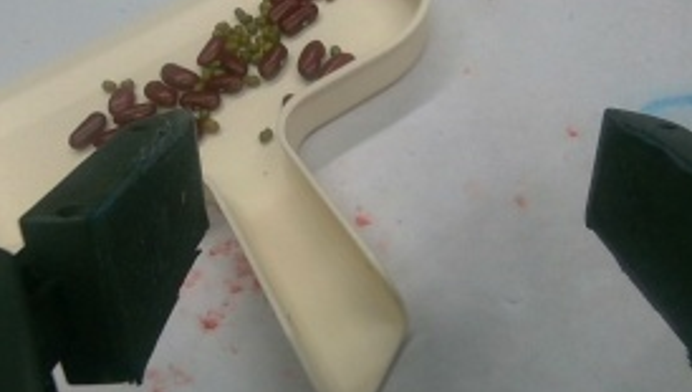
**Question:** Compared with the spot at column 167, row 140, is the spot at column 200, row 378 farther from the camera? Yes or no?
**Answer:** Yes.

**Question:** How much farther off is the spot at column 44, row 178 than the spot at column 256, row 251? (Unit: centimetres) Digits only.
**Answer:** 3.3

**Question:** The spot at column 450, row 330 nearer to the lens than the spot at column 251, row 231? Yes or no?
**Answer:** Yes.

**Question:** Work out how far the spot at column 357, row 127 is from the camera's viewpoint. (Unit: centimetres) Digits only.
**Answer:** 18.1

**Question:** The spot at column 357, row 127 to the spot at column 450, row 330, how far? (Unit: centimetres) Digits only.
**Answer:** 7.4

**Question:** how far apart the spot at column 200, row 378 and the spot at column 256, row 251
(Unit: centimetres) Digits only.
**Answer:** 3.7

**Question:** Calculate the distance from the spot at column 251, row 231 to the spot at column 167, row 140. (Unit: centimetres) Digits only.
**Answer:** 7.5

